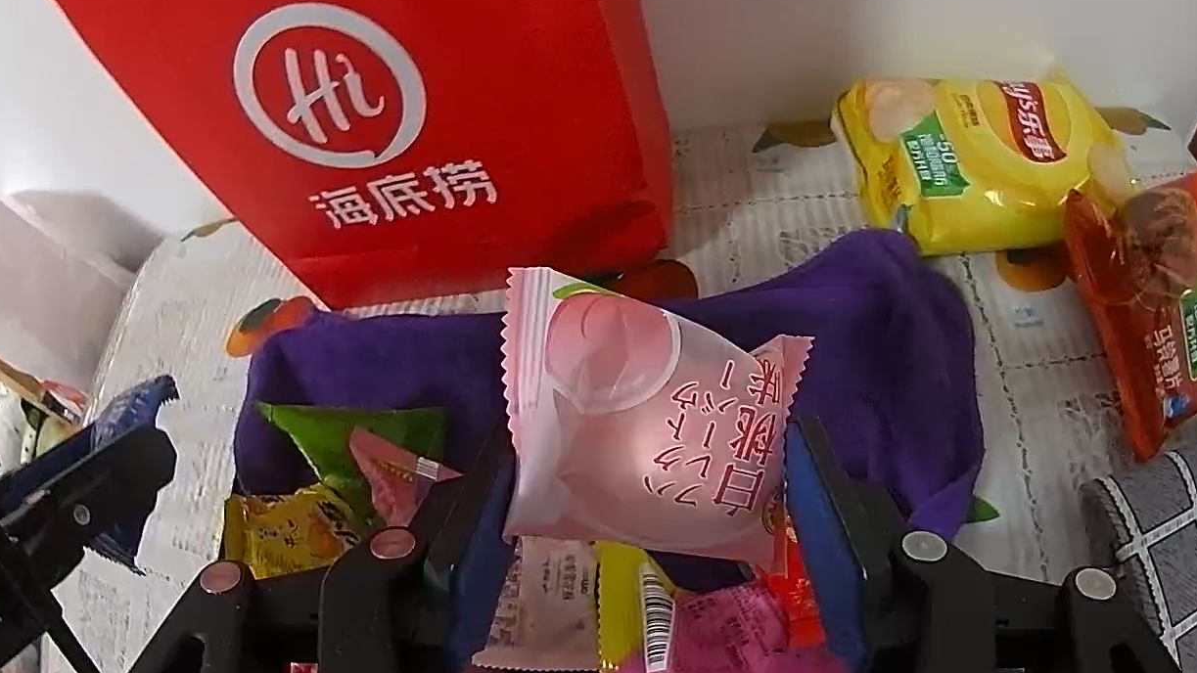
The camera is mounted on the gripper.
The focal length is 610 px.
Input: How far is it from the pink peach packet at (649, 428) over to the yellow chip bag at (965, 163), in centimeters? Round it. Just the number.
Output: 23
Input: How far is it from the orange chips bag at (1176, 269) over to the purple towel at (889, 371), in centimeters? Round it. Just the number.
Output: 15
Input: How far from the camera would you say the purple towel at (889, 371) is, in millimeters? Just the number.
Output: 234
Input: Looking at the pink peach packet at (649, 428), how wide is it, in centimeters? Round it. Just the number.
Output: 5
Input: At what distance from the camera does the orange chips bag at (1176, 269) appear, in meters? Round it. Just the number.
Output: 0.20
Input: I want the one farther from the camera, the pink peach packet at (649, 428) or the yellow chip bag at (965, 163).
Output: yellow chip bag
